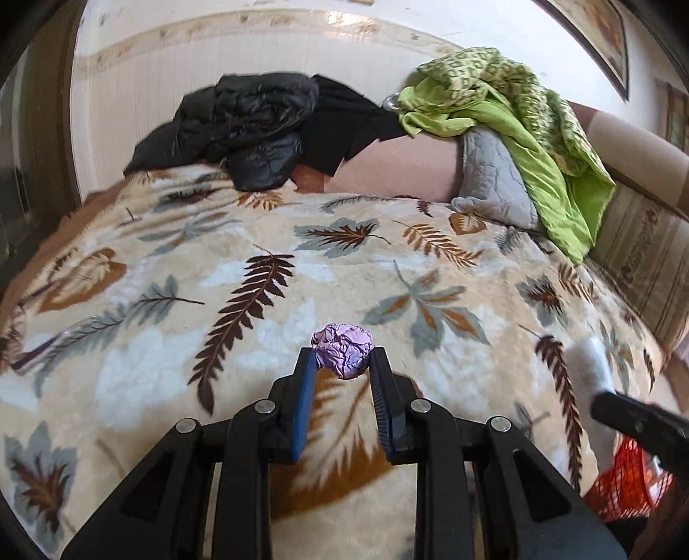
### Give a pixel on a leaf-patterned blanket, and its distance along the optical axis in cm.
[301, 267], 33.5 centimetres

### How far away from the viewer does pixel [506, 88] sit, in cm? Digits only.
57.5

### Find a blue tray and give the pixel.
Not in view.

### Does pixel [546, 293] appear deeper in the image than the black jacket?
No.

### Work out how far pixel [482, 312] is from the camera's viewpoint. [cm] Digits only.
31.4

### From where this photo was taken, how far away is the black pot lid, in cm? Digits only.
Not in this picture.

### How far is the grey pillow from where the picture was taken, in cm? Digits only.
57.0

